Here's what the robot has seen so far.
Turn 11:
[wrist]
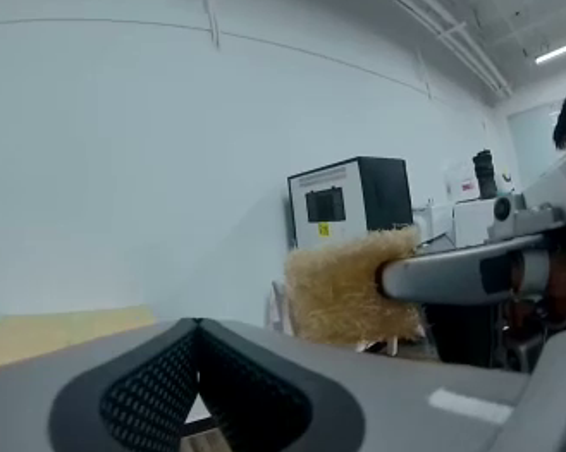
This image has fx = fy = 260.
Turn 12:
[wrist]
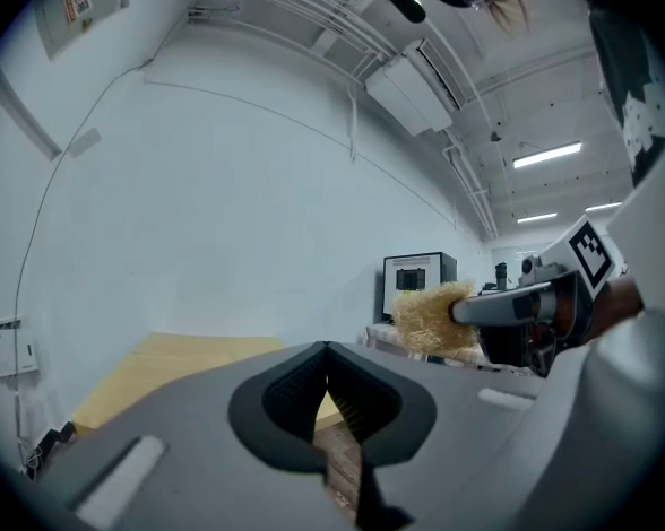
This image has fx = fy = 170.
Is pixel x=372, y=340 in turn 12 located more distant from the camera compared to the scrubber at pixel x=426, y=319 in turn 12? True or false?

true

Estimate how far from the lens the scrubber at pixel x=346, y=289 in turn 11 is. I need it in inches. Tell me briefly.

About 6 inches.

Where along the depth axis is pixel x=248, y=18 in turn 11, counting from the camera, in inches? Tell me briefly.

Roughly 53 inches.

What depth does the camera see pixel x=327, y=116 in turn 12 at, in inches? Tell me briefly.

Roughly 45 inches from the viewpoint.

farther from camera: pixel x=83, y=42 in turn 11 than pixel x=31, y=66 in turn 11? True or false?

true

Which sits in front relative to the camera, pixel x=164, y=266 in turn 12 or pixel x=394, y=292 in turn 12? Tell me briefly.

Pixel x=164, y=266 in turn 12 is the nearer one.

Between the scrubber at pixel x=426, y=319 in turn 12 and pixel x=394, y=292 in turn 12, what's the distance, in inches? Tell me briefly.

About 40 inches, straight-line.

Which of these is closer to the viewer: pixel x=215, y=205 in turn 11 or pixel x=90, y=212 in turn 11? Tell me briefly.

Pixel x=90, y=212 in turn 11 sits closer.

